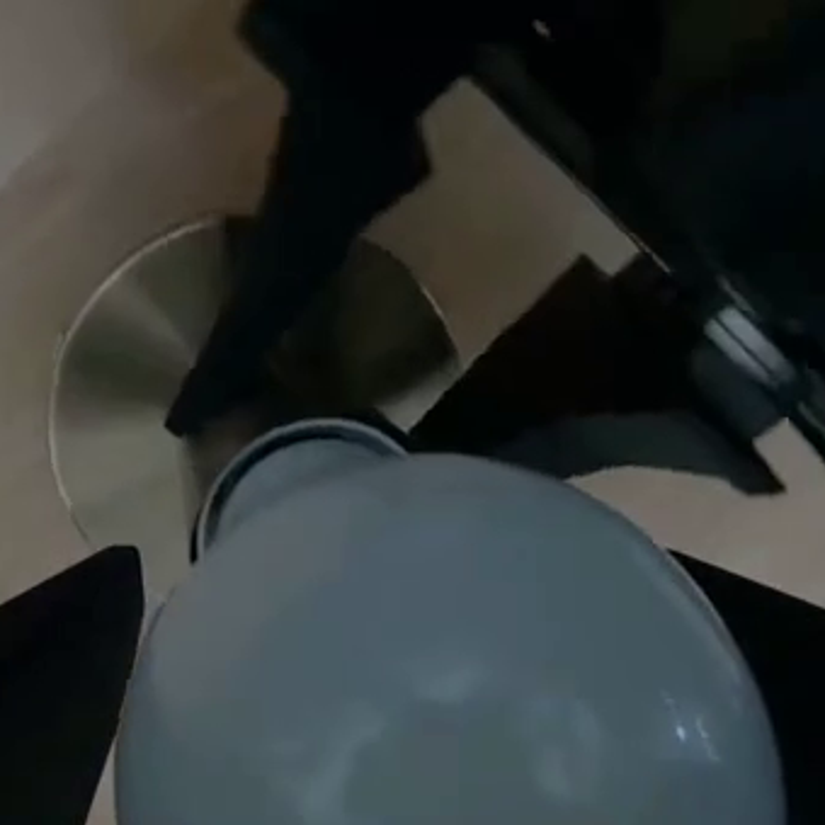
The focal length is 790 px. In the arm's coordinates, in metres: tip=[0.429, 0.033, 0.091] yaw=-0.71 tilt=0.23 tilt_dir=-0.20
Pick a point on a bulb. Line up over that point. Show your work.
Bulb: at (450, 668)
Spot straight below the gripper: (386, 575)
Error right in the image ≈ -0.009 m, after correcting for the viewing angle (in raw pixels, the point is right of the landing spot)
Error up in the image ≈ 0.013 m, after correcting for the viewing angle (in raw pixels, the point is below the landing spot)
Image right, in the arm's axes = (cos(yaw), sin(yaw)) = (cos(-0.71), sin(-0.71)) = (0.758, -0.652)
Image up, in the arm's axes = (-sin(yaw), cos(yaw)) = (0.652, 0.758)
Move = error right * image right + error up * image up = -0.009 * (0.758, -0.652) + 0.013 * (0.652, 0.758) = (0.002, 0.016) m
Goal = tip + move = (0.429, 0.033) + (0.002, 0.016) = (0.431, 0.049) m
Length of the move = sqrt(0.002^2 + 0.016^2) = 0.016 m
Lined up before the move (within 0.02 m)? 0.016 < 0.02, so yes
